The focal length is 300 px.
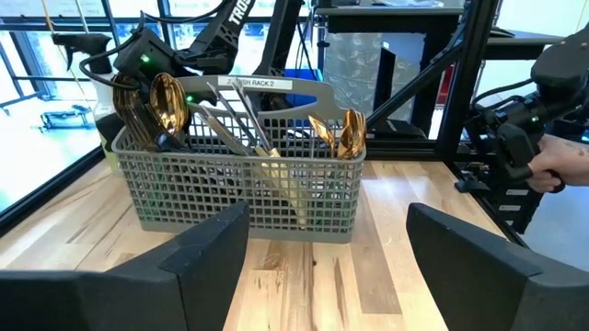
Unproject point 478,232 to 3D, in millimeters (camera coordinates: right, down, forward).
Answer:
(48, 17, 79)

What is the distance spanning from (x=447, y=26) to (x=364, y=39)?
1.257 m

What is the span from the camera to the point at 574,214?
1.487 metres

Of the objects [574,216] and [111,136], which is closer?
[111,136]

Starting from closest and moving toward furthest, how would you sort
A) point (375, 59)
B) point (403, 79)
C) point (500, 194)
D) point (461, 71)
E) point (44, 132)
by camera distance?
point (461, 71), point (500, 194), point (403, 79), point (375, 59), point (44, 132)

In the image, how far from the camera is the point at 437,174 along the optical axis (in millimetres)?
573

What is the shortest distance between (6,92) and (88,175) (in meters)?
3.469

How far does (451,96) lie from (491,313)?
57.1 centimetres

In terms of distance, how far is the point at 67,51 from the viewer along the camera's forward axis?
45.7cm

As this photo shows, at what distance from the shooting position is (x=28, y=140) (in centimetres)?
243.3

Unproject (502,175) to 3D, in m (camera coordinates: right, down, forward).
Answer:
(0.428, 0.014, 0.614)

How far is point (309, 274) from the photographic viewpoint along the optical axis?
37.3 cm

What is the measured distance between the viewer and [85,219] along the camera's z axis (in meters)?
0.458

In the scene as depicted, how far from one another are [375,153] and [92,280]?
0.621 meters

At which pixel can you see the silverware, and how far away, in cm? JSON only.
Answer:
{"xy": [170, 101], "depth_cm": 37.1}

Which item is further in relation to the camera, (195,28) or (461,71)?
(195,28)

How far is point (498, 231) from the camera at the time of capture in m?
0.429

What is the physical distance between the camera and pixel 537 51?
0.867 meters
